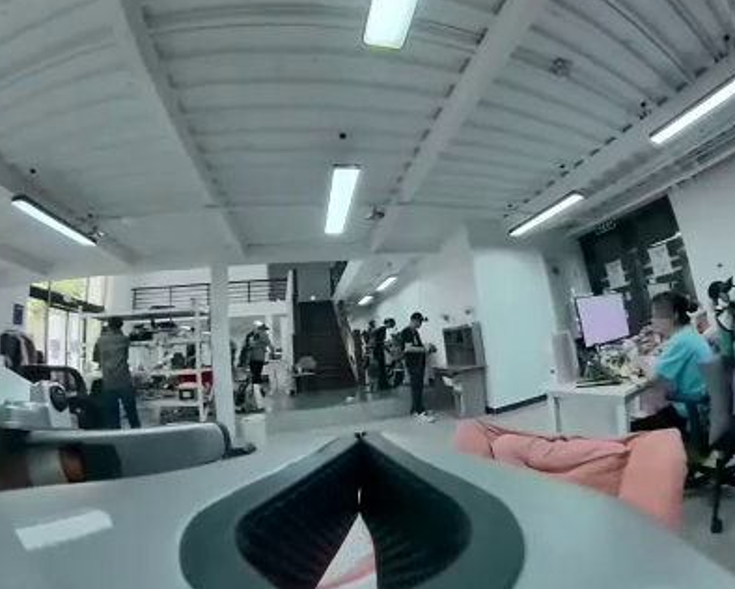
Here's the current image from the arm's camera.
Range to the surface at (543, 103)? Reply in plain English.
From the viewpoint of this photo, the surface at (543, 103) is 1.804 metres away.

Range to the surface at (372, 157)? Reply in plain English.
From the viewpoint of this photo, the surface at (372, 157) is 2.405 metres away.

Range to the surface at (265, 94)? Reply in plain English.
From the viewpoint of this photo, the surface at (265, 94) is 1.577 metres away.

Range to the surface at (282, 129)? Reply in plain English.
From the viewpoint of this photo, the surface at (282, 129) is 1.927 metres away.

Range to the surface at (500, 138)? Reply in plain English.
From the viewpoint of this photo, the surface at (500, 138) is 2.249 metres away.

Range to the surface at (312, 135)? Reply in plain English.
From the viewpoint of this photo, the surface at (312, 135) is 2.040 metres away.

